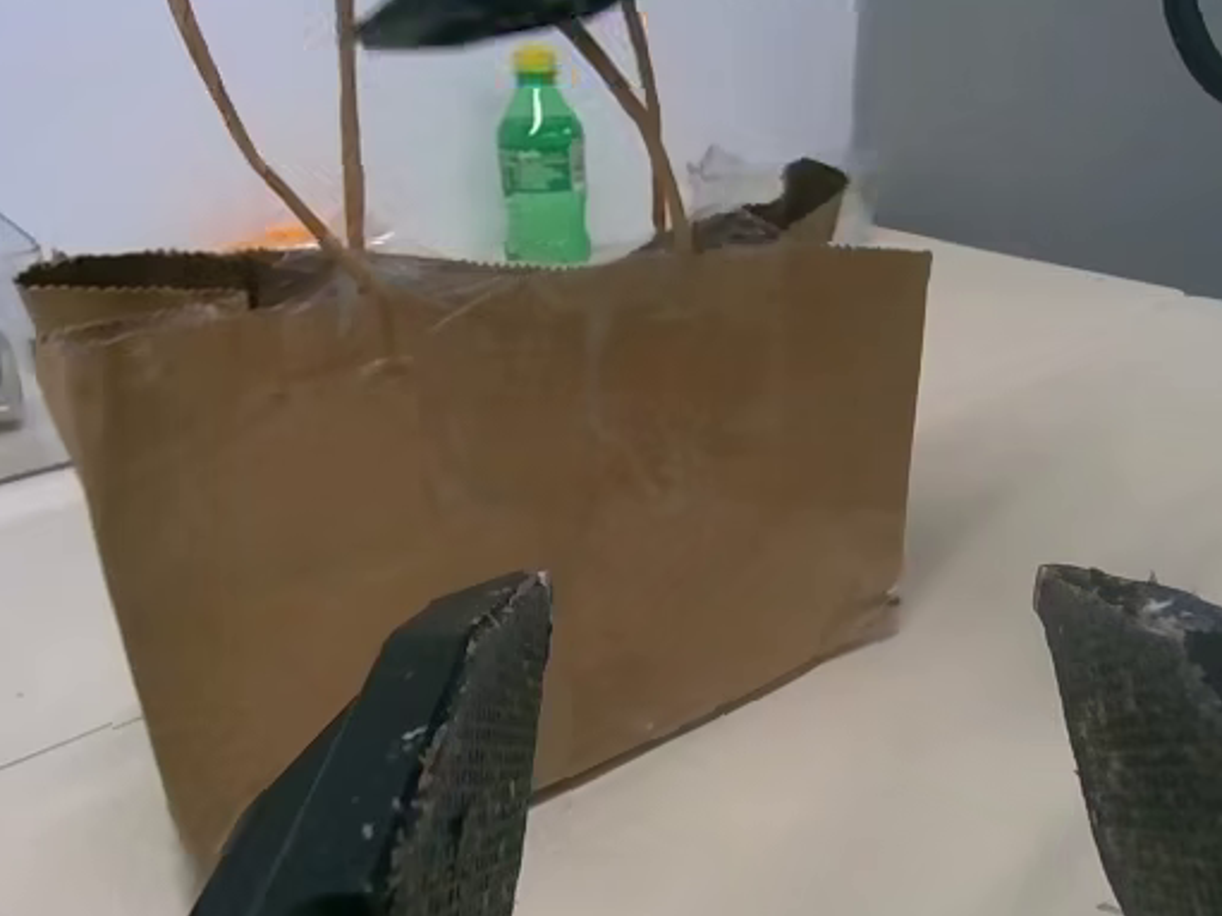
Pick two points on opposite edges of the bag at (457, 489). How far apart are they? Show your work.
Actual size ≈ 21.3 cm
Opposite edges: (106, 566), (917, 389)
Size in the image = √((917 - 106)² + (566 - 389)²) = 830 px
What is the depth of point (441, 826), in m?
0.065
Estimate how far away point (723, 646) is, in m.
0.273
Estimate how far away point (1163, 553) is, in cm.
35.1
